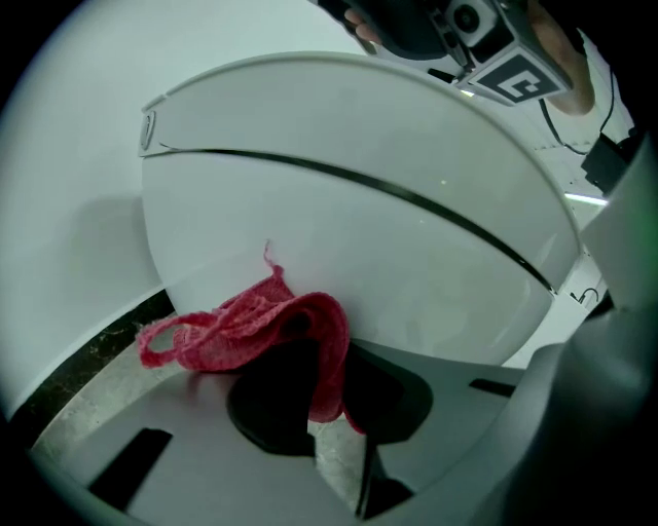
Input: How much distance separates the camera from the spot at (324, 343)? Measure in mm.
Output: 96
